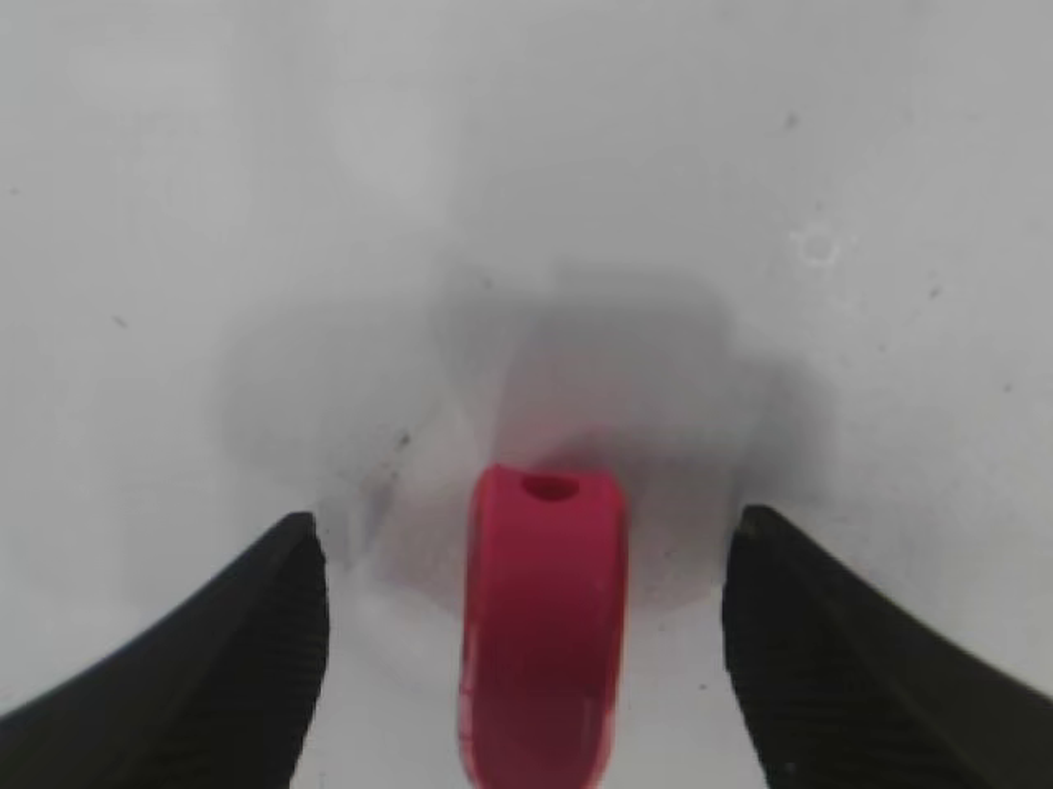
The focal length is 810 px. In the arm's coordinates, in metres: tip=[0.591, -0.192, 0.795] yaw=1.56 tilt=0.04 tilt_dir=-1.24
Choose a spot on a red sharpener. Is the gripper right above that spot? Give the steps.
Red sharpener: at (543, 625)
Spot straight below the gripper: (522, 535)
Error right in the picture ≈ 0.003 m
Error up in the picture ≈ 0.005 m (measured parallel to the ground, though from here the point appears below the landing spot)
Picture right, in the arm's axes = (cos(yaw), sin(yaw)) = (cos(1.56), sin(1.56)) = (0.011, 1.000)
Picture up, in the arm's axes = (-sin(yaw), cos(yaw)) = (-1.000, 0.011)
Move = error right × picture right + error up × picture up = 0.003 × (0.011, 1.000) + 0.005 × (-1.000, 0.011) = (-0.005, 0.003) m
New position = tip + move = (0.591, -0.192) + (-0.005, 0.003) = (0.586, -0.189) m
Distance to move = √((-0.005)² + 0.003²) = 0.006 m
Lined up (within 0.02 m)? 0.006 < 0.02, so yes
